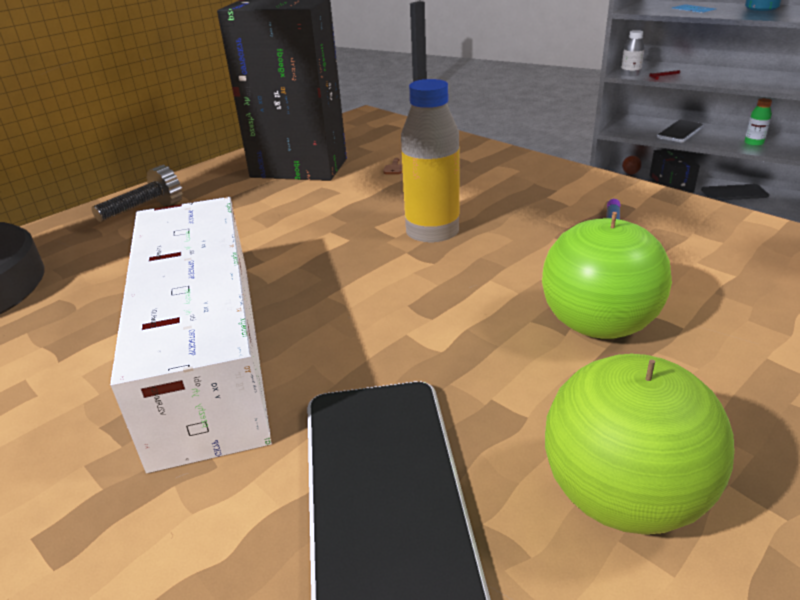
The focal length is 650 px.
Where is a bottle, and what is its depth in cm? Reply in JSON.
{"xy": [430, 164], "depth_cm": 51.0}
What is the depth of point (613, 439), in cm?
27.0
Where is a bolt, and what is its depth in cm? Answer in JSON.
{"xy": [156, 189], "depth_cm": 61.7}
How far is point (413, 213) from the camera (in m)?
0.541
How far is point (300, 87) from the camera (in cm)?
61.6
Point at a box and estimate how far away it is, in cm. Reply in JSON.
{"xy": [188, 339], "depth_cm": 34.3}
